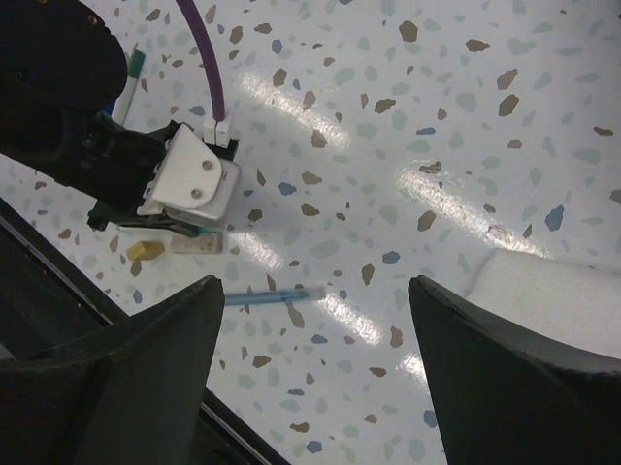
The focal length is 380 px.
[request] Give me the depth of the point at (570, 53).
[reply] ~31.1cm
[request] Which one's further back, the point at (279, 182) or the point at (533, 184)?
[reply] The point at (279, 182)
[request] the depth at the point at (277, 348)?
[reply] ~37.7cm
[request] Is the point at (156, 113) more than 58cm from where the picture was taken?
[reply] No
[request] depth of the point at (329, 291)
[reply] ~36.4cm
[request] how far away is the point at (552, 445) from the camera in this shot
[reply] ~6.2cm
